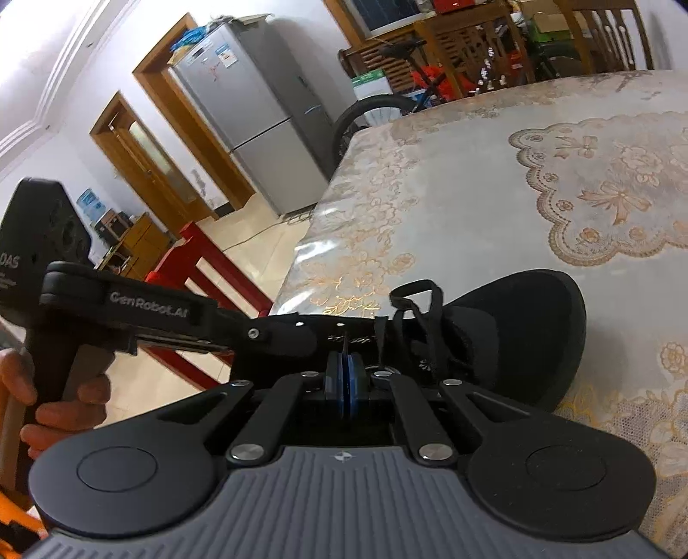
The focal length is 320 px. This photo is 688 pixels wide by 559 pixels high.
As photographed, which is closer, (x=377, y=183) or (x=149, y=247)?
(x=377, y=183)

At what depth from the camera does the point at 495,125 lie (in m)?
0.453

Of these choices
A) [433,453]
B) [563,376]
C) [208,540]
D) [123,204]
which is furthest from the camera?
[123,204]

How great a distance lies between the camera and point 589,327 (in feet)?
0.621

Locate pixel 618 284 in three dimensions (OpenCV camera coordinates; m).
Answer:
(0.226, 0.003, 0.194)

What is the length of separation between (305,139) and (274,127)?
0.226m

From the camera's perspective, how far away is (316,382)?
0.095 m

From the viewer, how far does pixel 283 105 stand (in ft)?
5.766

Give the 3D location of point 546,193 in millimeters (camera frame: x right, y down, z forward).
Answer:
(228, -99, 301)

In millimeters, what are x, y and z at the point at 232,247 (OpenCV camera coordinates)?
(-965, -282, 2631)

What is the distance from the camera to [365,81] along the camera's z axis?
5.201 feet

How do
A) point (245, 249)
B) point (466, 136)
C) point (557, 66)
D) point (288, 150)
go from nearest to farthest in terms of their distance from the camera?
point (466, 136) → point (557, 66) → point (288, 150) → point (245, 249)

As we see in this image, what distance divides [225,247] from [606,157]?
109.76 inches

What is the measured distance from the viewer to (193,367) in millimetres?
691

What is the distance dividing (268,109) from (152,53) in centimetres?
151.3

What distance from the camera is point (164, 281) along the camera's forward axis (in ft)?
2.227

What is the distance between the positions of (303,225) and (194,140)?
1.631 metres

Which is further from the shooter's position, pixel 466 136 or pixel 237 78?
pixel 237 78

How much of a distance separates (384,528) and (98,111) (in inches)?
156.99

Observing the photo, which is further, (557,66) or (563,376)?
(557,66)

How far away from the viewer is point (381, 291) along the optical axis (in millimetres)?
327

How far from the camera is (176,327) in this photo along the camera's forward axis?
112 mm

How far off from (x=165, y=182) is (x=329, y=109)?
2388 millimetres
